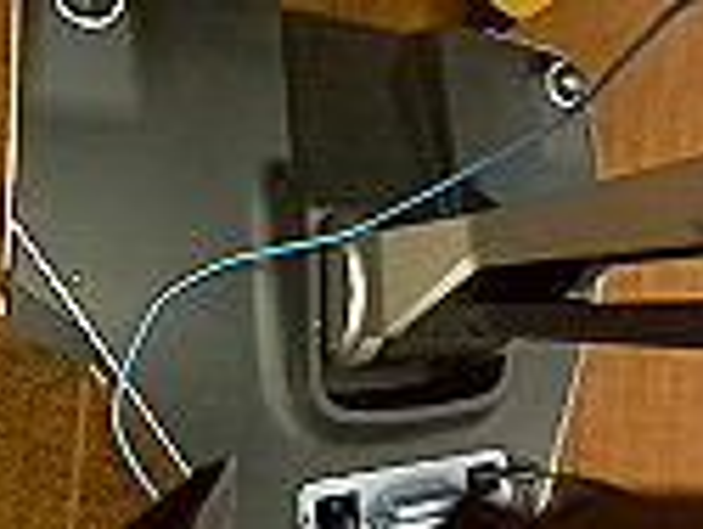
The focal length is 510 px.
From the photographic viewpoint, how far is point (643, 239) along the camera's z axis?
0.230 meters

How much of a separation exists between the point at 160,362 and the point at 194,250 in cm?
9.1

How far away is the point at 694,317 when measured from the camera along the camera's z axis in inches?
9.40

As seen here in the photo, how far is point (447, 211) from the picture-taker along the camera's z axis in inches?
20.97

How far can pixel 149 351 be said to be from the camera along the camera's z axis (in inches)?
14.51

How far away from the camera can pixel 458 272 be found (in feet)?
1.042

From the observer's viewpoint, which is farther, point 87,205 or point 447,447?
point 447,447

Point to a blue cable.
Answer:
(295, 244)

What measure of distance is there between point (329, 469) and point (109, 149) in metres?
0.310

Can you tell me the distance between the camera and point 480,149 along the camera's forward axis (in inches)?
22.31

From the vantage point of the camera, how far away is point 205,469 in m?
0.119

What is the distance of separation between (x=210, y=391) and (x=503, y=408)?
293mm

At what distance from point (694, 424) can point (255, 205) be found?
1.195 meters

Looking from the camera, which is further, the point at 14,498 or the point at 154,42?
the point at 14,498

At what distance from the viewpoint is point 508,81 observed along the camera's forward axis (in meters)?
0.603

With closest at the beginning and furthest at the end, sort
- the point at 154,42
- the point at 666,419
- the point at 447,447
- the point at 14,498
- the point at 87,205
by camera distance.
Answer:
the point at 87,205 → the point at 154,42 → the point at 447,447 → the point at 14,498 → the point at 666,419

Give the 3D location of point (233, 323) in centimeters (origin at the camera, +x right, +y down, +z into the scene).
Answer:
(-9.4, 4.7, 39.7)

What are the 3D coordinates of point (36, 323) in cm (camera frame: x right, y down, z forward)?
(-25.4, 4.8, 39.0)
